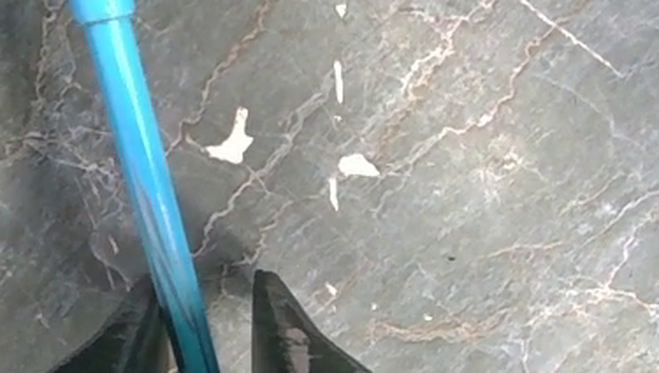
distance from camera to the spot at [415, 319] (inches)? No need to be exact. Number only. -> 7
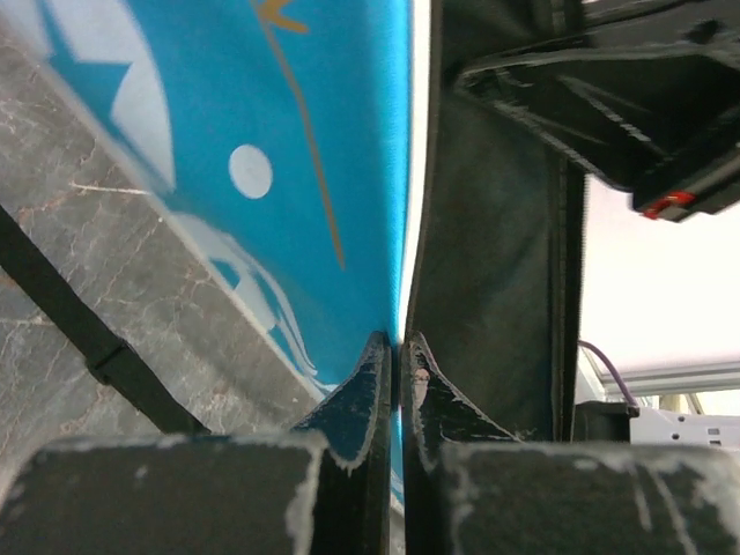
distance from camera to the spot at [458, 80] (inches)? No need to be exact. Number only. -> 7
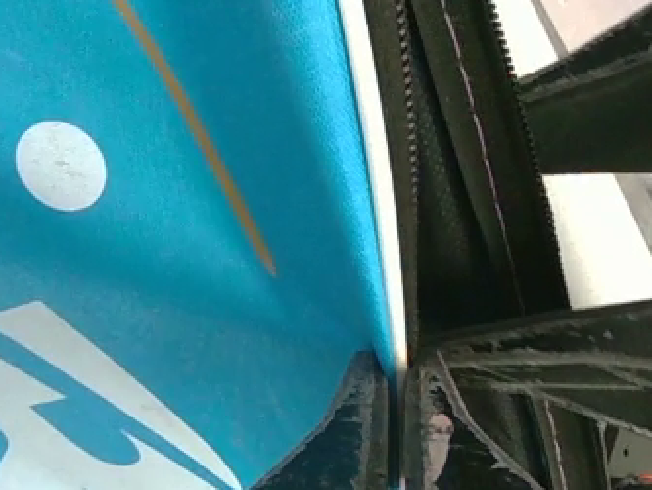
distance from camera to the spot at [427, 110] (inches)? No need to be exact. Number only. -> 6
